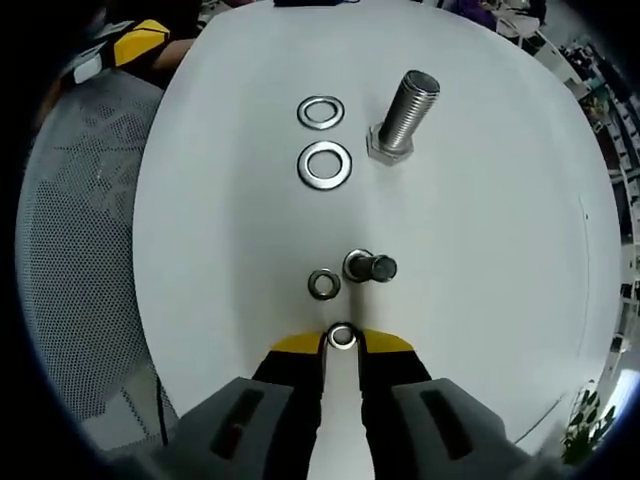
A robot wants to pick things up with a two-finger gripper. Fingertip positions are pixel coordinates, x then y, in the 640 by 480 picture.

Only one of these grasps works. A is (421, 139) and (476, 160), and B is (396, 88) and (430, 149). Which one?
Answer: B

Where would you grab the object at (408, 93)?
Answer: [[383, 97], [422, 139]]

